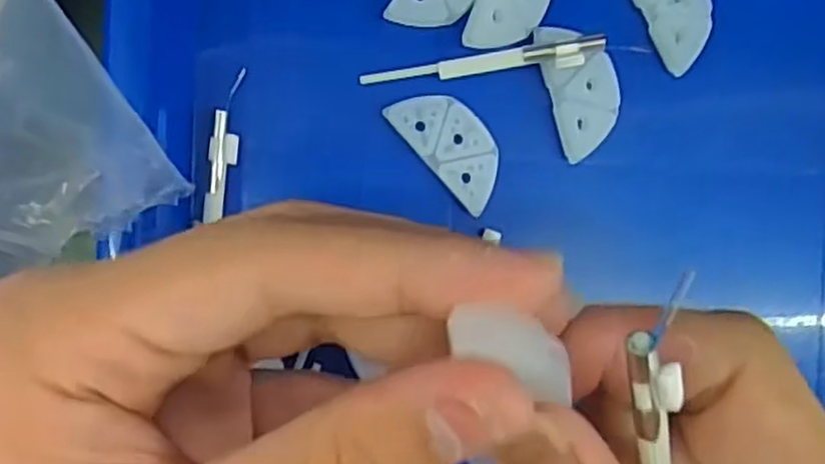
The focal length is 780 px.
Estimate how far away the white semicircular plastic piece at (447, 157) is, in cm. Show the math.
Edges: (387, 105), (482, 212)
Actual span ≈ 4.1 cm
Span in pixels = √((482 − 387)² + (212 − 105)²) = 143 px
Depth = focal length × actual span / span in pixels = 780 × 4.1 / 143 = 22.4 cm
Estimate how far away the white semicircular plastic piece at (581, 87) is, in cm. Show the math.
Edges: (541, 26), (579, 162)
Actual span ≈ 4.1 cm
Span in pixels = √((579 − 541)² + (162 − 26)²) = 141 px
Depth = focal length × actual span / span in pixels = 780 × 4.1 / 141 = 22.7 cm
